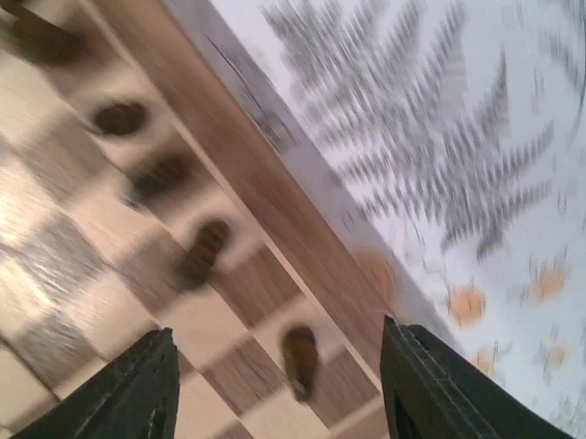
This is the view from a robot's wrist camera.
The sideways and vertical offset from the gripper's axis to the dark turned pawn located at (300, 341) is 0.005 m right and 0.070 m down.
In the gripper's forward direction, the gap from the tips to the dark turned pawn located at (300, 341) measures 0.076 m.
